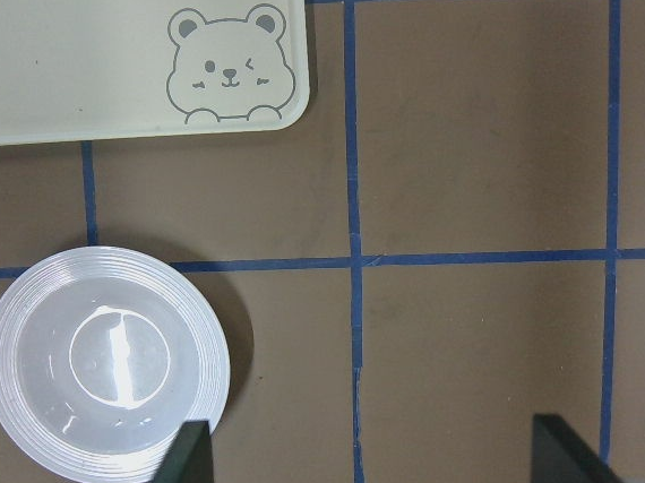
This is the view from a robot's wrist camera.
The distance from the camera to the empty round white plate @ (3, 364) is 48.0cm.
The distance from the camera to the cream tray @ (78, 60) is 47.7cm.
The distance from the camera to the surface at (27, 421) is 48.7cm.
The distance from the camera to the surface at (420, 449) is 51.2cm.
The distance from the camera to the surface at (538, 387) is 50.3cm.
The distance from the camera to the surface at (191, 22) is 47.0cm.
